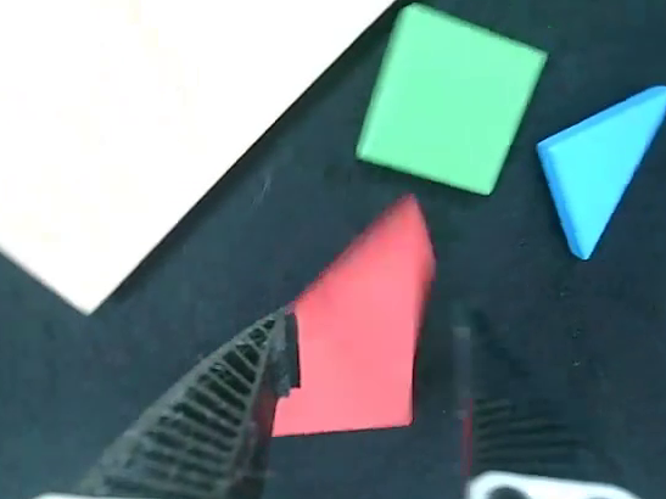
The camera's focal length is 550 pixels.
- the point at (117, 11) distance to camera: 0.13 m.
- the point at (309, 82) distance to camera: 0.14 m.
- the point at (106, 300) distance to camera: 0.15 m.
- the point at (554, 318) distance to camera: 0.16 m.
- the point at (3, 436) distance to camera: 0.16 m.
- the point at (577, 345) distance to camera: 0.17 m.
